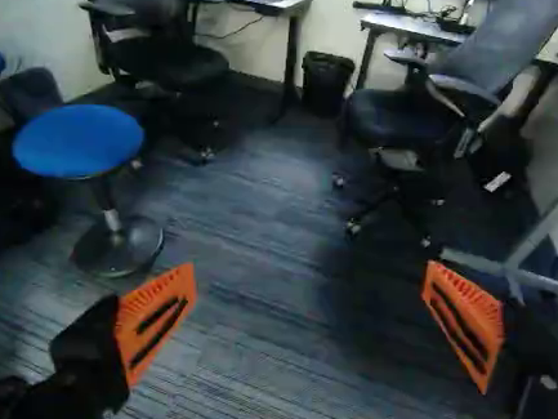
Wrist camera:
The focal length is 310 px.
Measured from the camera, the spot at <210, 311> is 1134 millimeters away.
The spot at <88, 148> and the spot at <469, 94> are 1130 millimeters apart.
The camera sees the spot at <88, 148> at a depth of 897 millimeters.
